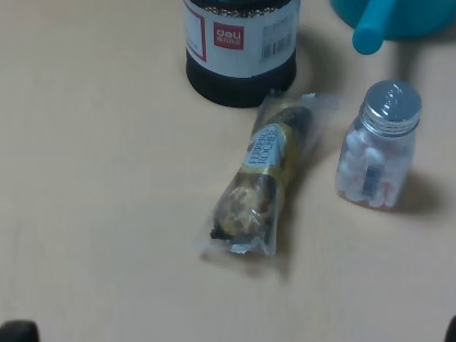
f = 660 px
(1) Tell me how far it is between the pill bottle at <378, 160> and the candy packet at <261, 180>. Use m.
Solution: Looks like 0.069 m.
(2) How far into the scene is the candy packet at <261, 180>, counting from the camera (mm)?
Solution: Looks like 396 mm.
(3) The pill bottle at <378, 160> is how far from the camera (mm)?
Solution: 386 mm, roughly.
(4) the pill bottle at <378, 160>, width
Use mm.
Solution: Somewhere near 39 mm.
